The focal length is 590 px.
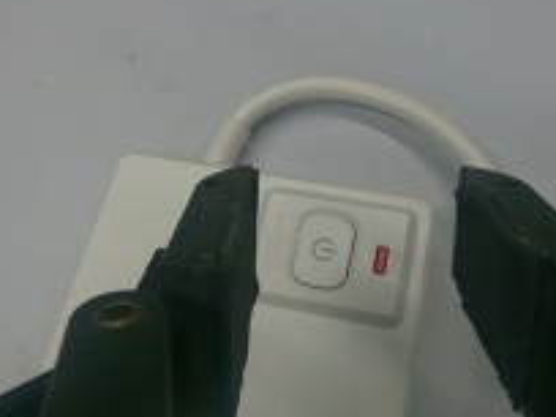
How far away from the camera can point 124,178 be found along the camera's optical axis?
0.159 metres

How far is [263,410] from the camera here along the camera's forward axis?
130 mm

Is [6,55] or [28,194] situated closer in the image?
[28,194]

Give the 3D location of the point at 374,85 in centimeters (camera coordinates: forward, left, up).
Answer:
(17.2, -2.9, 3.6)

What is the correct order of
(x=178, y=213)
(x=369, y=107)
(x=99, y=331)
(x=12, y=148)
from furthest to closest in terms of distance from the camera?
1. (x=12, y=148)
2. (x=369, y=107)
3. (x=178, y=213)
4. (x=99, y=331)

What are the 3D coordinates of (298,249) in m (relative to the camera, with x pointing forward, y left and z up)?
(0.141, -0.005, -0.010)

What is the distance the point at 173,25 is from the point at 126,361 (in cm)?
16.5

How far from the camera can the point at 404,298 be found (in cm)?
13.4

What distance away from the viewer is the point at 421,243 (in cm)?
13.9

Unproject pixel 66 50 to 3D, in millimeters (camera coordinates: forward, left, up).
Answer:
(209, 74, 56)

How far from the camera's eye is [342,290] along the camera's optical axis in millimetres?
136

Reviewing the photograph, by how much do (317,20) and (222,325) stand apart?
148 millimetres

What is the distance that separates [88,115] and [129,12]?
0.142ft

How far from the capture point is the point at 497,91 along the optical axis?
0.582 ft

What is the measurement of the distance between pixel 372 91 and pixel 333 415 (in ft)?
0.299

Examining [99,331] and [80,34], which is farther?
[80,34]

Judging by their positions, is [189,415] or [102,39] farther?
[102,39]

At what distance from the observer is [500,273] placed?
0.083m

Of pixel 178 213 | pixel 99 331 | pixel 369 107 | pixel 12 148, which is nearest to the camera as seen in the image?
pixel 99 331

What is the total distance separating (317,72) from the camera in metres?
0.190

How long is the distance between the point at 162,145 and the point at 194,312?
12.2 centimetres

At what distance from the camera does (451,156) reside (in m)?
0.171

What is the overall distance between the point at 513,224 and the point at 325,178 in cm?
9.7
